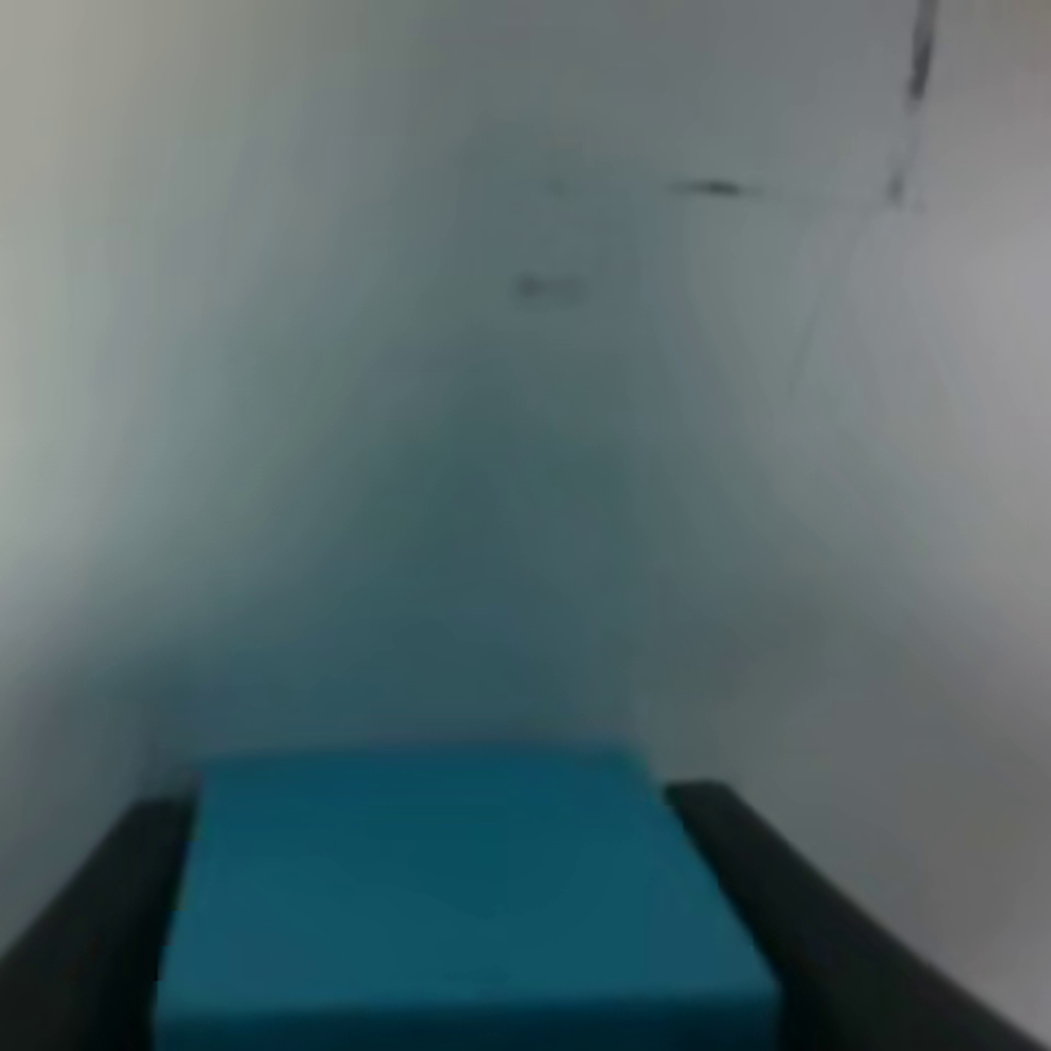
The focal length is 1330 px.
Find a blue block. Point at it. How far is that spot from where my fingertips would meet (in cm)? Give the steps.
Where the fingertips would meet: at (400, 859), depth ≈ 12.0 cm
Blue block: at (443, 898), depth ≈ 10.3 cm
Ahead = object depth - fingertip depth = 10.3 - 12.0 = -1.7 cm
Right of the fingertips ≈ 0.3 cm
Down from the fingertips ≈ -0.1 cm
Straight-line distance = √(ahead² + right² + down²) = √((-1.7)² + 0.3² + (-0.1)²) = 1.7 cm
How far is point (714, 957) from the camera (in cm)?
9.8
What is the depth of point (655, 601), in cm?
12.1
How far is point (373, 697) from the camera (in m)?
0.119
